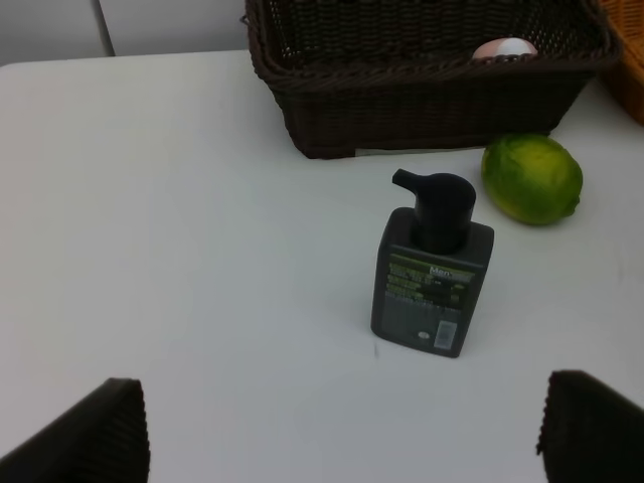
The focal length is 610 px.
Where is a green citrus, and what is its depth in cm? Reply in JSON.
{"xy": [531, 180], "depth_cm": 46.1}
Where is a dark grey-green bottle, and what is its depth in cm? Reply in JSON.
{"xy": [433, 271], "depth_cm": 35.2}
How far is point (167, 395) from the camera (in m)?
0.393
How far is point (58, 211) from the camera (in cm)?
49.3
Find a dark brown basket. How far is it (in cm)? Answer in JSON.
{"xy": [423, 92], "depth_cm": 47.9}
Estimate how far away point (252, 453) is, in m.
0.370
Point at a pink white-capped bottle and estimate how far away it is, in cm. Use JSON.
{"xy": [505, 48], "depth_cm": 51.0}
